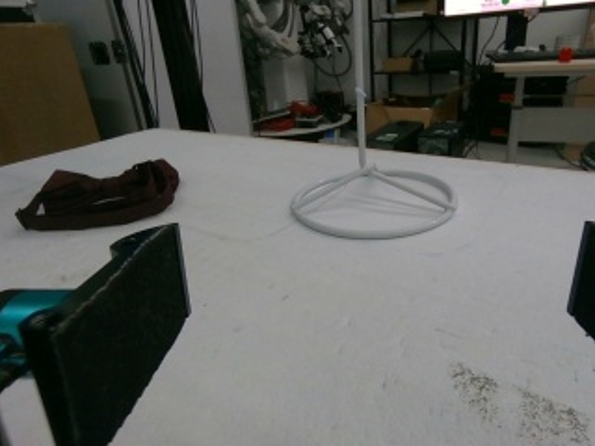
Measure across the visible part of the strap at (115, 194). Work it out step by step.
Actual size ≈ 12.3 cm
Endpoints: (29, 204), (175, 188)
Size in pixels = sqrt((175 - 29)^2 + (204 - 188)^2) = 147 px
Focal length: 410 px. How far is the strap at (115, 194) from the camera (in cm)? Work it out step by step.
Distance from the camera = focal length * actual size / size in pixels = 410 * 12.3 / 147 = 34.3 cm
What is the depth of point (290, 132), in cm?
303.0
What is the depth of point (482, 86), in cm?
273.4
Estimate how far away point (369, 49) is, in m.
3.277
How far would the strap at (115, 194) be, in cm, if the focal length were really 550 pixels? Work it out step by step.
Distance from the camera = focal length * actual size / size in pixels = 550 * 12.3 / 147 = 46.0 cm
